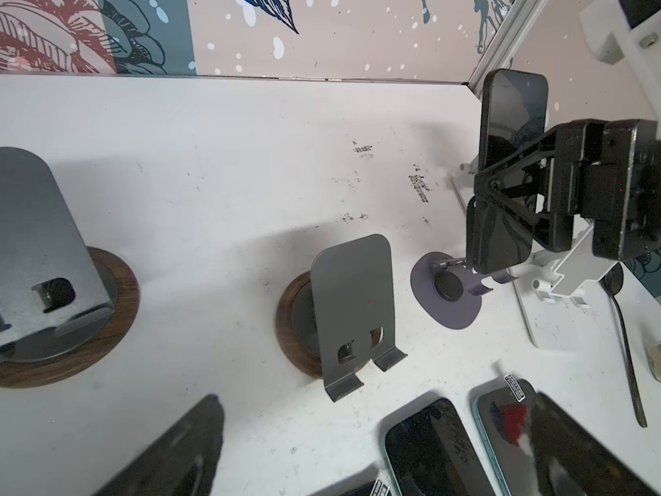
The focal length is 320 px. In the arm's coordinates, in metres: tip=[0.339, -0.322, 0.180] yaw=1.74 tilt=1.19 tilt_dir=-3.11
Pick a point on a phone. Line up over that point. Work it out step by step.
Phone: pixel (435, 466)
Going straight down, the gripper lands at: (288, 467)
Error right in the picture ≈ 0.107 m
Error up in the picture ≈ 0.002 m
Picture right, in the arm's axes = (cos(yaw), sin(yaw)) = (cos(1.74), sin(1.74)) = (-0.168, 0.986)
Picture up, in the arm's axes = (-sin(yaw), cos(yaw)) = (-0.986, -0.168)
Move = error right × picture right + error up × picture up = 0.107 × (-0.168, 0.986) + 0.002 × (-0.986, -0.168) = (-0.020, 0.105) m
New position = tip + move = (0.339, -0.322) + (-0.020, 0.105) = (0.319, -0.217) m
Length of the move = √((-0.020)² + 0.105²) = 0.107 m
Lined up before moving (within 0.02 m)? 0.107 ≥ 0.02, so no
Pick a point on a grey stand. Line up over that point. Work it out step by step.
Grey stand: pixel (351, 275)
Going straight down, the gripper lands at: (288, 467)
Error right in the picture ≈ 0.017 m
Error up in the picture ≈ 0.098 m
Picture right, in the arm's axes = (cos(yaw), sin(yaw)) = (cos(1.74), sin(1.74)) = (-0.168, 0.986)
Picture up, in the arm's axes = (-sin(yaw), cos(yaw)) = (-0.986, -0.168)
Move = error right × picture right + error up × picture up = 0.017 × (-0.168, 0.986) + 0.098 × (-0.986, -0.168) = (-0.099, 0.000) m
New position = tip + move = (0.339, -0.322) + (-0.099, 0.000) = (0.240, -0.322) m
Length of the move = √((-0.099)² + 0.000²) = 0.099 m
Lined up before moving (within 0.02 m)? 0.099 ≥ 0.02, so no
